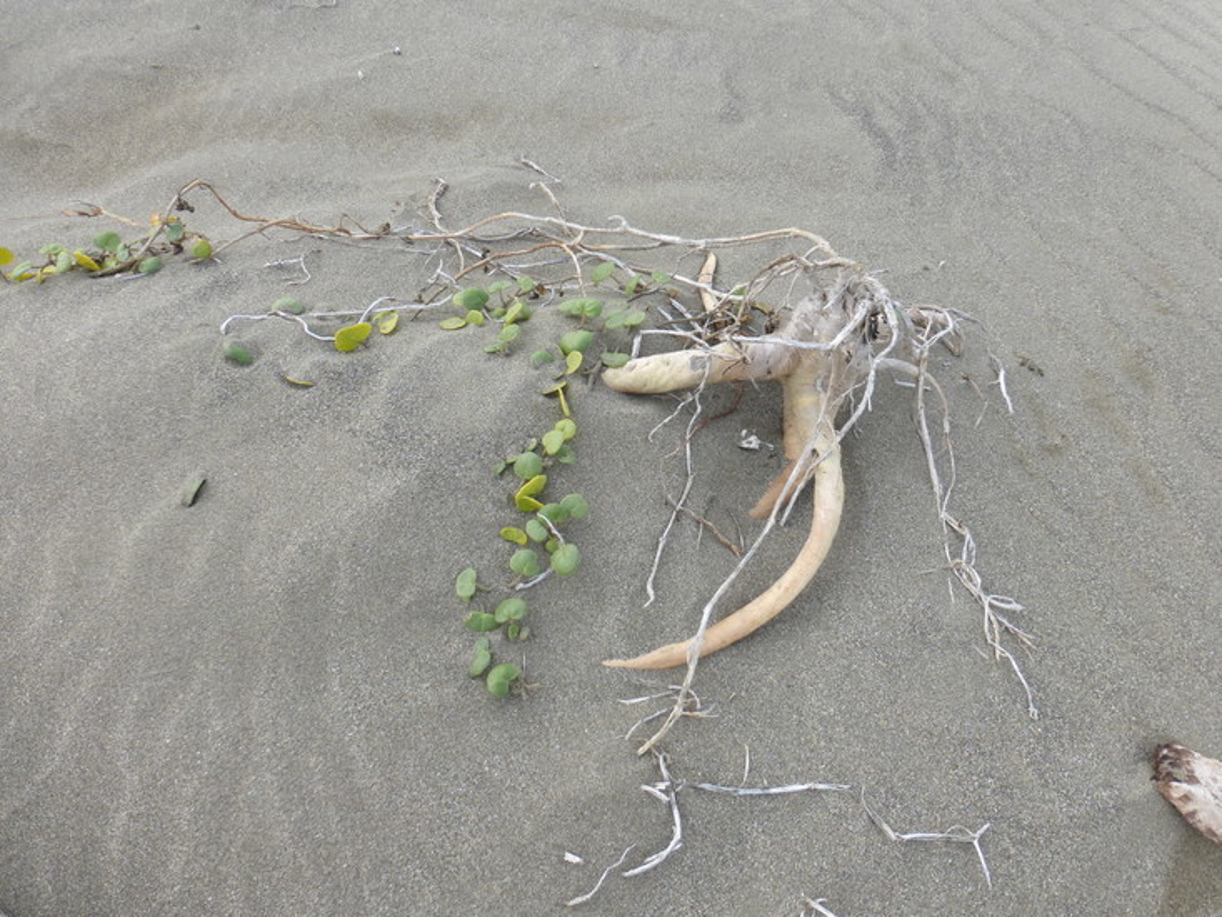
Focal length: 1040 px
depth margin the bleached driftwood root at x=807, y=434 over the point at x=779, y=724 ... 4.4 inches
viewer distance to the point at x=746, y=449 ... 32.9 inches
measured depth of the point at x=39, y=339 ... 34.4 inches
the point at x=344, y=464 depth value ... 30.8 inches
